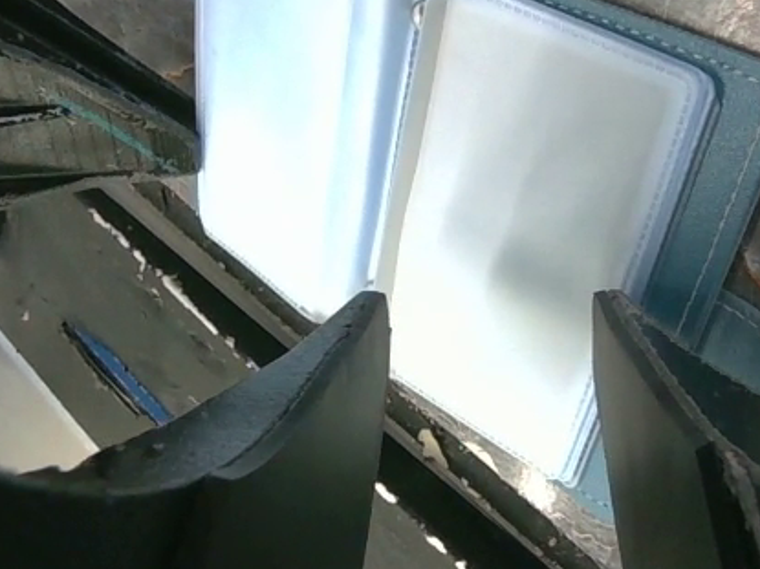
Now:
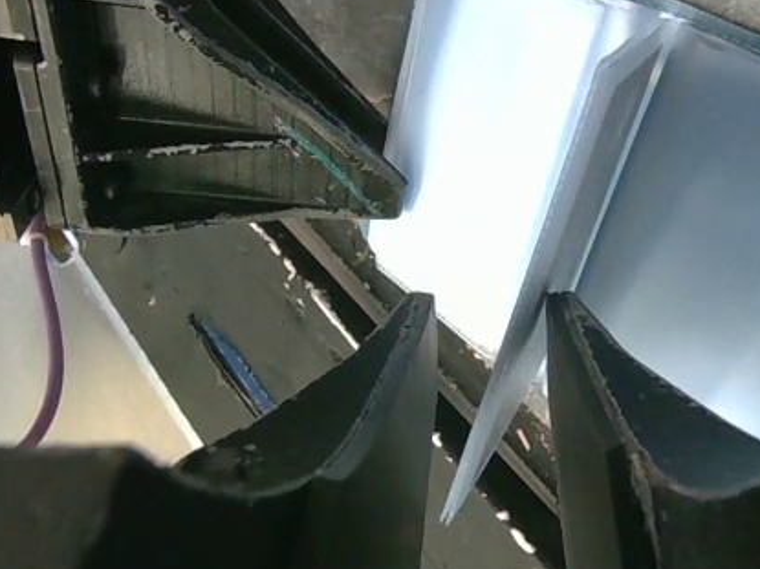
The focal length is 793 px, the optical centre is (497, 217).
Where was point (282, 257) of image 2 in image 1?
[131, 248]
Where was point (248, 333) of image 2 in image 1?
[117, 332]
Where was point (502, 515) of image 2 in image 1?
hidden
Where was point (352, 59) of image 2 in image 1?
[149, 34]
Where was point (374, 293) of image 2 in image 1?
[229, 271]
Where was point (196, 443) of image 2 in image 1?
[95, 451]
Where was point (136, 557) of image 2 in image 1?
on the gripper
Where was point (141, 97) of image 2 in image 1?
out of view
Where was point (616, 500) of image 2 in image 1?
on the gripper
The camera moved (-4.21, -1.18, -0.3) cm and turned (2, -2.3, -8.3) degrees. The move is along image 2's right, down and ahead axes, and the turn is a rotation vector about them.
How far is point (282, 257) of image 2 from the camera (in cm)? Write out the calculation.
Same point in image 1: (131, 248)
Lens distortion: small
Without the rotation = (131, 248) rotated by (-2, 2.3, 8.3) degrees = (166, 225)
Shift in x = 166 - 282 = -116 px
Pixels from centre = 166 - 497 = -331 px
Depth = (focal length * move right - pixels from centre * move ahead) / shift = (793 * (-4.21) - (-331) * (-0.3)) / (-116) = (-3338.53 - 99.3) / (-116) = -3437.83 / (-116) = 29.6 cm
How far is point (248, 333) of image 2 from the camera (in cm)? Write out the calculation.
Same point in image 1: (117, 332)
Lens distortion: small
Without the rotation = (117, 332) rotated by (-2, 2.3, 8.3) degrees = (139, 305)
Shift in x = 139 - 248 = -109 px
Pixels from centre = 139 - 497 = -358 px
Depth = (focal length * move right - pixels from centre * move ahead) / shift = (793 * (-4.21) - (-358) * (-0.3)) / (-109) = (-3338.53 - 107.4) / (-109) = -3445.93 / (-109) = 31.6 cm
